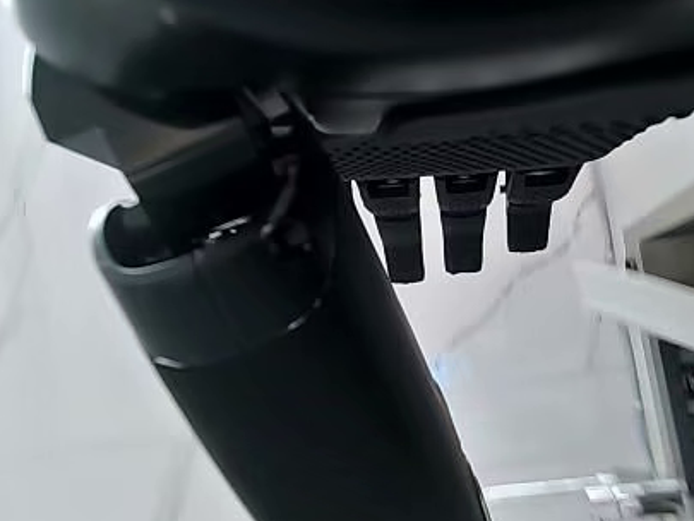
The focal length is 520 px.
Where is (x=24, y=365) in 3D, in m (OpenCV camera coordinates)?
(-0.506, 0.170, 0.857)

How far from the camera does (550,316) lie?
26.69 inches

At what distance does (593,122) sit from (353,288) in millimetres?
35

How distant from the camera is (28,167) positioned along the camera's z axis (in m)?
0.885

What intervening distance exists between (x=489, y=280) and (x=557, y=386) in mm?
174

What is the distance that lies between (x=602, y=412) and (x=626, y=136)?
2.264 ft

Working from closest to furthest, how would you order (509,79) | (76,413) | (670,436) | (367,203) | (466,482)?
(509,79) < (466,482) < (367,203) < (670,436) < (76,413)

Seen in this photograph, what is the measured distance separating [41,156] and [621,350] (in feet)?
2.982

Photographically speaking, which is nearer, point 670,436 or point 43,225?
point 670,436

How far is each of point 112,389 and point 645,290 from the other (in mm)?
755

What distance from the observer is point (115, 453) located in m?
0.796

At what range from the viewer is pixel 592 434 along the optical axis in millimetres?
647

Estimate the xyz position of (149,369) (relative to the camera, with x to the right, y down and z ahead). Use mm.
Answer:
(-292, 164, 789)

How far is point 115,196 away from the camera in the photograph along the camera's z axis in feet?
2.725

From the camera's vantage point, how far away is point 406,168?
8.1cm

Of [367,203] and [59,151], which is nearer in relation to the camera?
[367,203]

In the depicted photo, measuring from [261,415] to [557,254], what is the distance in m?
0.684

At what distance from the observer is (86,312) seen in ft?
2.723

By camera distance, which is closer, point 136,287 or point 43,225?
point 136,287

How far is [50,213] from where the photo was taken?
2.835ft

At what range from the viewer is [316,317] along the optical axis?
6.3 cm

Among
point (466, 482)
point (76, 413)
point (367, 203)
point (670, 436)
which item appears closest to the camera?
point (466, 482)

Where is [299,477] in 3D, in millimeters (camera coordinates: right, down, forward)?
(-6, 29, 68)
